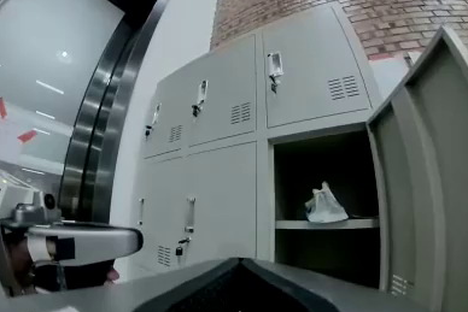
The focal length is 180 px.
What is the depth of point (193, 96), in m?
0.661
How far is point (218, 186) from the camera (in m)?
0.508
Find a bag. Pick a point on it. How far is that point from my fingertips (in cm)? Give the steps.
Where the fingertips would meet: at (237, 255), depth ≈ 10.7 cm
Bag: at (327, 205), depth ≈ 38.8 cm
Forward = object depth - fingertip depth = 38.8 - 10.7 = 28.1 cm
Right of the fingertips ≈ 18.4 cm
Down from the fingertips ≈ 2.7 cm
Distance = √(forward² + right² + down²) = √(28.1² + 18.4² + 2.7²) = 33.7 cm
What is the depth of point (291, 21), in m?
0.525
